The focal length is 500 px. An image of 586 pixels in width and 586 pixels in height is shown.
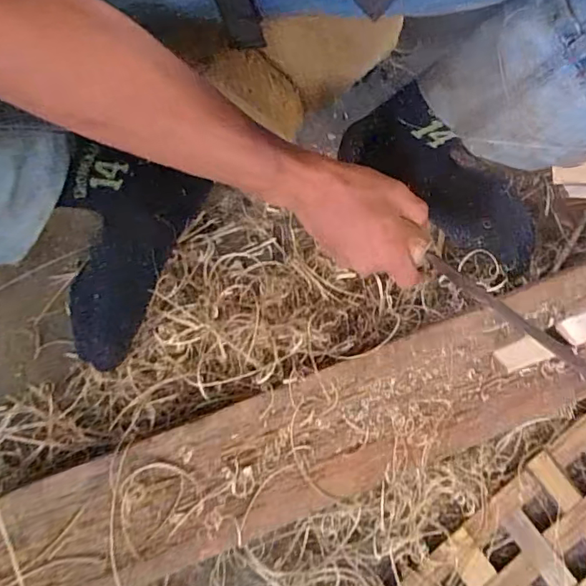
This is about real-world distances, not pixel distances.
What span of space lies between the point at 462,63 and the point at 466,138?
0.059 metres

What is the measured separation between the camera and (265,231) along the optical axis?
53.0 centimetres

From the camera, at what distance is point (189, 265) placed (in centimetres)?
53.8

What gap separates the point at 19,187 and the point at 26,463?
27.8 cm

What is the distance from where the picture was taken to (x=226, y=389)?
1.643ft

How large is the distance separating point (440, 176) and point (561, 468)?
303 millimetres

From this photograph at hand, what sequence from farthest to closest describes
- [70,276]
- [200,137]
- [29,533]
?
[70,276]
[29,533]
[200,137]

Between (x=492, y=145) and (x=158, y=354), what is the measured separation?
14.65 inches

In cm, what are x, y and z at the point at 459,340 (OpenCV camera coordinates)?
(15.6, 4.2, 44.7)

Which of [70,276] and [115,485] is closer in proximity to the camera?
[115,485]

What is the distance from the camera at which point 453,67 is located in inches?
14.94

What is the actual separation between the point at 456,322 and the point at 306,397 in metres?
0.152

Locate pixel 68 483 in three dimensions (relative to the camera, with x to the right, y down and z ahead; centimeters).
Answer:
(-18.3, 15.8, 47.7)

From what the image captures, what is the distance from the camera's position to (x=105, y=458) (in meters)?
0.469

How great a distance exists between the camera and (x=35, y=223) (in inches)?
17.28

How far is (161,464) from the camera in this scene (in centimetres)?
46.7

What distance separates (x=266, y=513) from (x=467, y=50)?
1.377ft

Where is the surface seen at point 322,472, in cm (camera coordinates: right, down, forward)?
(3.1, 15.4, 45.2)

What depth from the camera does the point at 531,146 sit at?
14.53 inches

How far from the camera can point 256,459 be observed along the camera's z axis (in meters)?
0.460

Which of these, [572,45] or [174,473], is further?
[174,473]

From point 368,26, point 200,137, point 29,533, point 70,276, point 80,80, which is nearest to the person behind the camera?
point 80,80

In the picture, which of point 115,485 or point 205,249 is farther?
point 205,249
